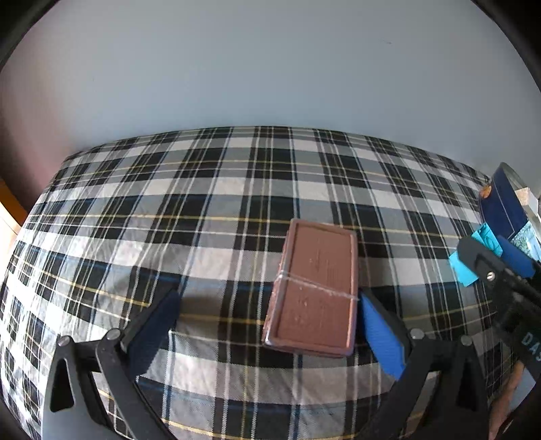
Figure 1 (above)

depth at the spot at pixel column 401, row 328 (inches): 2.6
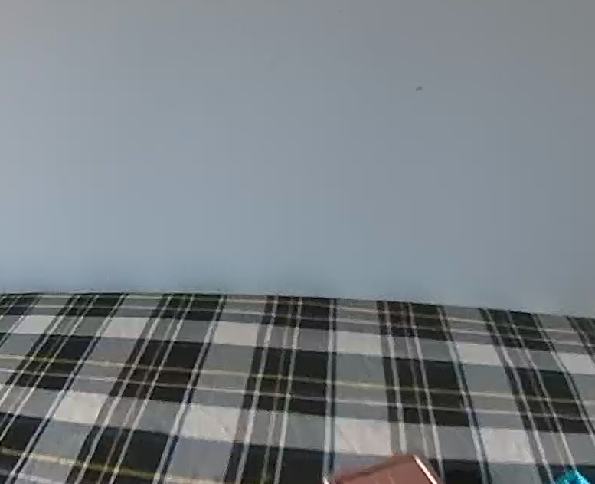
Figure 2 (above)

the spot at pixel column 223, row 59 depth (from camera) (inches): 10.1
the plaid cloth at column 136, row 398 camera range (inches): 8.3
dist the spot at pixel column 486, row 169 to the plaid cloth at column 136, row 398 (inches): 9.3
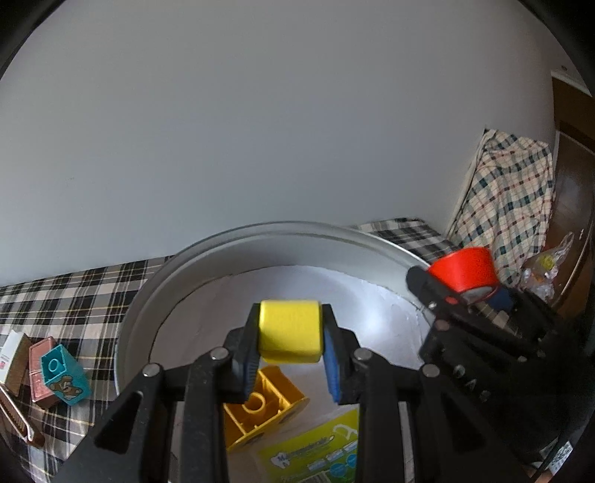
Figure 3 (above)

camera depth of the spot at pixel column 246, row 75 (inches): 8.0
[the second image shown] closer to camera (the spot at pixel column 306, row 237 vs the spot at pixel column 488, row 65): spot at pixel column 488, row 65
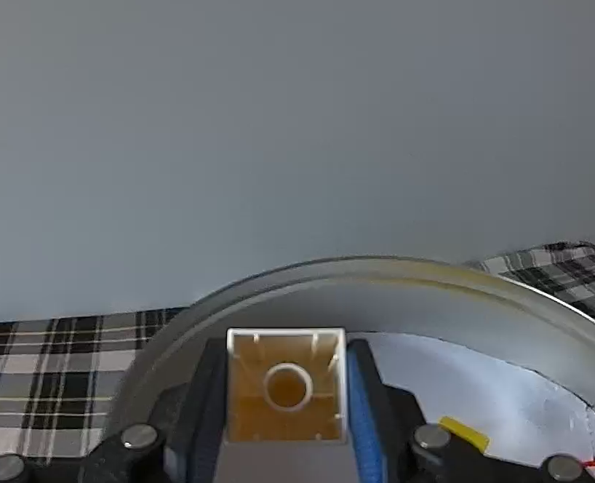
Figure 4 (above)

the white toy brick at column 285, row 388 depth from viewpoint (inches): 4.4
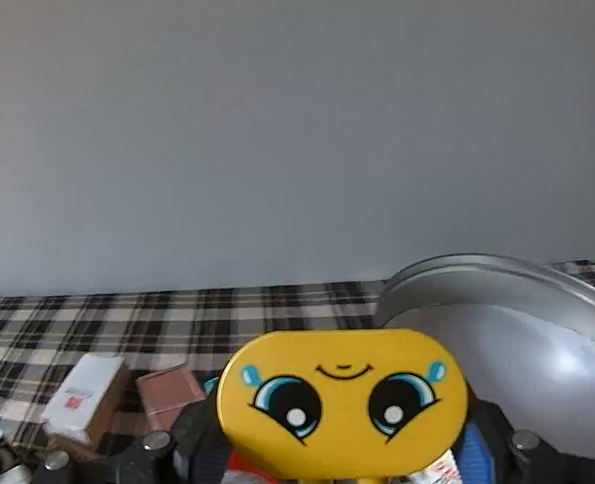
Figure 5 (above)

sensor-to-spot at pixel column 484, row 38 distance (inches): 12.0
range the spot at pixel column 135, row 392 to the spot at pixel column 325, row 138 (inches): 10.9
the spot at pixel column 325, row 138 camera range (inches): 13.0
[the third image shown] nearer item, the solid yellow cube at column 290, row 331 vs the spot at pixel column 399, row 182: solid yellow cube at column 290, row 331
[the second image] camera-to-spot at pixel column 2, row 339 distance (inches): 10.0
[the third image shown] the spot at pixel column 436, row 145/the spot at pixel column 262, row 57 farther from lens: spot at pixel column 436, row 145
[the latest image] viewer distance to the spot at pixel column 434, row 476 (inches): 6.4
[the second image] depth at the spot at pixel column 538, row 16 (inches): 9.1
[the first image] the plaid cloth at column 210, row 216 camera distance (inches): 5.8
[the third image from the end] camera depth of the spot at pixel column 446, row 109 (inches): 13.0
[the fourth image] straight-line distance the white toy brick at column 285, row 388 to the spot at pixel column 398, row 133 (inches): 10.8
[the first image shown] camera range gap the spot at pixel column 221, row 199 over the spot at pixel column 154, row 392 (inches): 3.2
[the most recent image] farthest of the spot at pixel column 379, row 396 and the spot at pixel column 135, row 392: spot at pixel column 135, row 392
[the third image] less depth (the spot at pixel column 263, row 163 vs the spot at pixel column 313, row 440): spot at pixel column 313, row 440
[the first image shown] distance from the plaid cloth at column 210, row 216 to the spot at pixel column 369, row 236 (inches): 4.5
